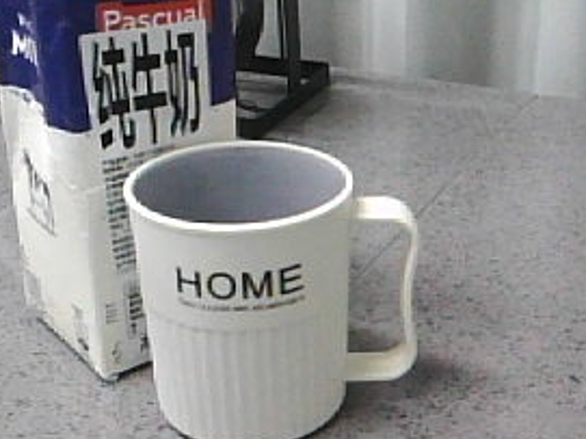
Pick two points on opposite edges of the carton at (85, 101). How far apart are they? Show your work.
Actual span ≈ 9.2 cm
Edges: (1, 106), (237, 94)
Span in pixels = √((237 − 1)² + (106 − 94)²) = 236 px
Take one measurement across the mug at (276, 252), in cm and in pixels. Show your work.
Actual span ≈ 11.6 cm
Edges: (259, 140), (305, 435)
Span in pixels = √((305 − 259)² + (435 − 140)²) = 299 px
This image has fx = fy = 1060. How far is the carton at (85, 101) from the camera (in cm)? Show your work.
Distance from the camera = focal length × actual span / span in pixels = 1060 × 9.2 / 236 = 41.3 cm
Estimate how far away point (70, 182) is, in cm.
39.5
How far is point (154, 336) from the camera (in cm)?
39.6
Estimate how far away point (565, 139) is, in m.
0.69
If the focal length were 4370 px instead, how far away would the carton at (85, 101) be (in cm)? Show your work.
Distance from the camera = focal length × actual span / span in pixels = 4370 × 9.2 / 236 = 170.4 cm
